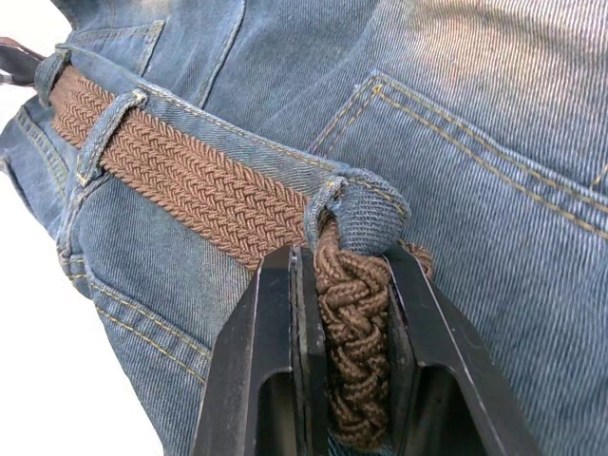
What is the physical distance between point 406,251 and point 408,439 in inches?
1.36

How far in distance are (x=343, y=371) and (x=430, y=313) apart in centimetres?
1.8

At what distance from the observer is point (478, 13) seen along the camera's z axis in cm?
11.6

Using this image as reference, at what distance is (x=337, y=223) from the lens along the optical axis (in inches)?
3.12

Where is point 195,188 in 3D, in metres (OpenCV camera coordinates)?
(-0.033, -0.012, 0.118)

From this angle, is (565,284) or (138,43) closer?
(565,284)

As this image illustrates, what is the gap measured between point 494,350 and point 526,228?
0.100ft

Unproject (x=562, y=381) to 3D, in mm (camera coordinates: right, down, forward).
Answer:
(56, 33, 76)

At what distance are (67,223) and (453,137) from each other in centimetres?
14.2

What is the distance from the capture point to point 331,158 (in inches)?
4.83

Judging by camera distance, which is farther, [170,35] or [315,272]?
[170,35]

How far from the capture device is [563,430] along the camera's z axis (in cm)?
7.4

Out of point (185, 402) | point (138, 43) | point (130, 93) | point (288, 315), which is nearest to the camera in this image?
point (288, 315)

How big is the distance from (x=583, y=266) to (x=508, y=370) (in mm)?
29

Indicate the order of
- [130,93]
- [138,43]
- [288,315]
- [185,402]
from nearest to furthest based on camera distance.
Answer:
[288,315] < [185,402] < [130,93] < [138,43]

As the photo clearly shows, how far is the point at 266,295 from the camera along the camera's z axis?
0.214ft

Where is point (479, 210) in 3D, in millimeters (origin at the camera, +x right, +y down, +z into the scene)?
(47, -4, 95)

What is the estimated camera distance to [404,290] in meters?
0.066

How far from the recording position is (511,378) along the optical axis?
8.1 cm

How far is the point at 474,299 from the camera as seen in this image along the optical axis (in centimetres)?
8.9

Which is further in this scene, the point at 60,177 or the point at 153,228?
the point at 60,177

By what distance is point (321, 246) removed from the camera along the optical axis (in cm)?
7.5
